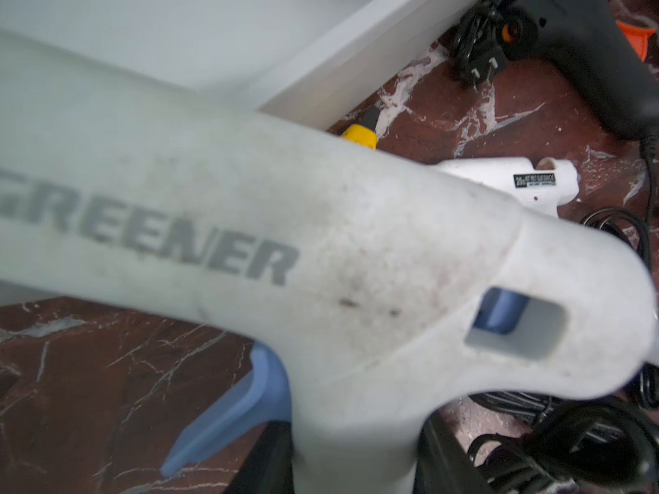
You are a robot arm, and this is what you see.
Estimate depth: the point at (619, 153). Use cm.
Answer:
Roughly 19.6 centimeters.
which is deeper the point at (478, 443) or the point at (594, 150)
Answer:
The point at (594, 150) is more distant.
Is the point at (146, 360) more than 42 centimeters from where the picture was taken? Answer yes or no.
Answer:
no
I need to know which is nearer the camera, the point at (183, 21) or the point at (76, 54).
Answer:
The point at (76, 54), by the look of it.
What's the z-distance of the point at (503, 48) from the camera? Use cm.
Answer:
I'd estimate 19.9 centimeters.
